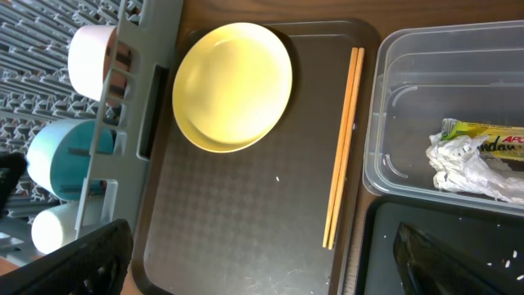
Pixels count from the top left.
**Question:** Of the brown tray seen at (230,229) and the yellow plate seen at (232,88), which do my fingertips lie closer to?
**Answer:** the brown tray

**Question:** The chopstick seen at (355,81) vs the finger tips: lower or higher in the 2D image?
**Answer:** higher

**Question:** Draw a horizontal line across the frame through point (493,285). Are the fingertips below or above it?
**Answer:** above

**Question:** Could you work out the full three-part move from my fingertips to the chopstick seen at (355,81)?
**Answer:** right 11.2 cm, up 1.1 cm, forward 24.7 cm

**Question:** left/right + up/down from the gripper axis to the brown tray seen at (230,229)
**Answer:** left 4.0 cm, down 17.3 cm

